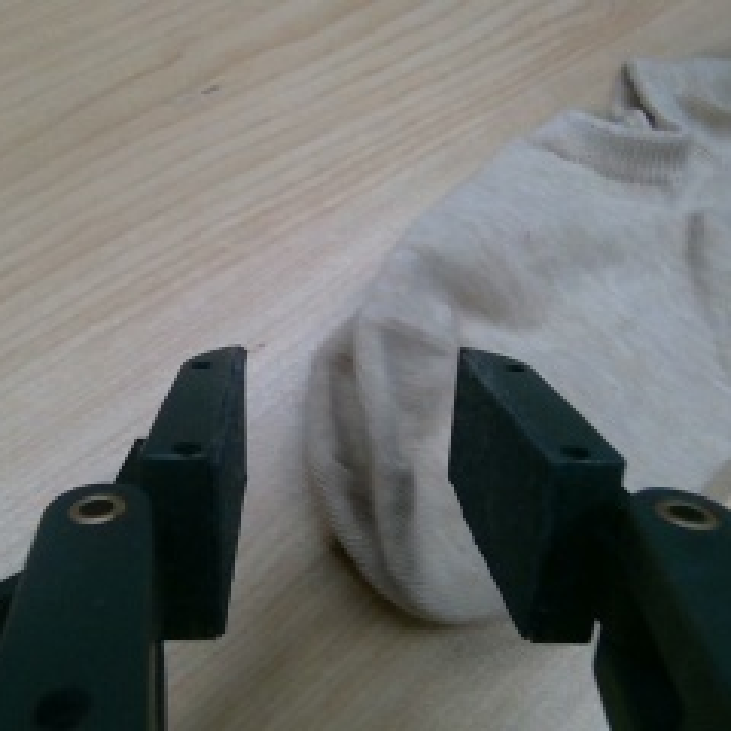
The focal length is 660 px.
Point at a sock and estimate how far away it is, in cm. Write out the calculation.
Pixel: (656, 254)
Edges: (482, 172), (721, 468)
Span in the image = sqrt((721 - 482)^2 + (468 - 172)^2) = 380 px
Actual span ≈ 9.0 cm
Distance from the camera = focal length * actual span / span in the image = 660 * 9.0 / 380 = 15.6 cm
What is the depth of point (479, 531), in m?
0.090
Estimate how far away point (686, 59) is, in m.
0.201
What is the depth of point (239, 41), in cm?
21.5
